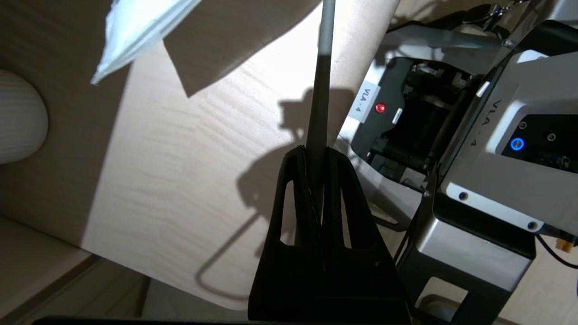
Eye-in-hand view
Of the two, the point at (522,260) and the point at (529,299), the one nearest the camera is the point at (522,260).
